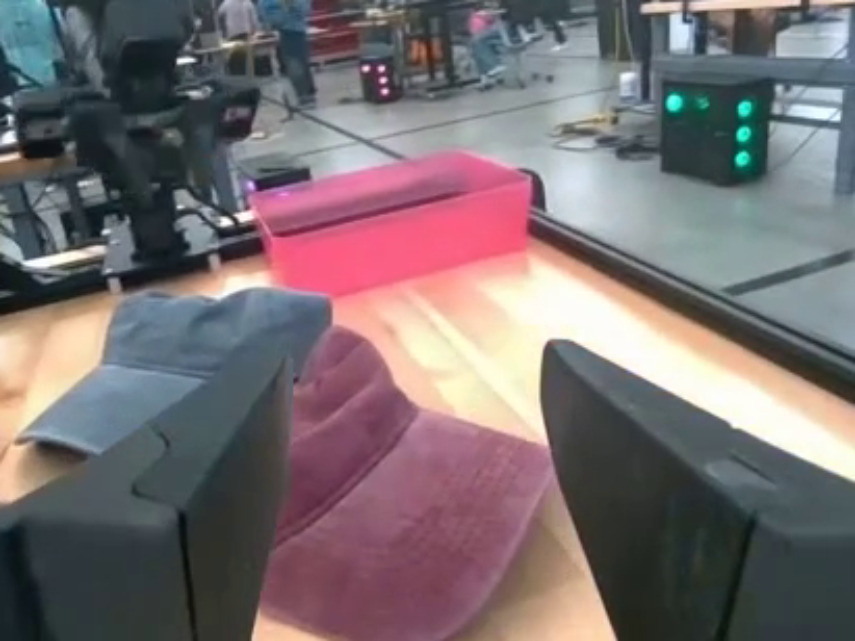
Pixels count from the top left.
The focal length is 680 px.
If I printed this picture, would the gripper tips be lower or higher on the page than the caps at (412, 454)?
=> Higher
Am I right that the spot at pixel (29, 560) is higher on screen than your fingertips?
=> No
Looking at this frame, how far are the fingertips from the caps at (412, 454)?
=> Approximately 0.223 metres
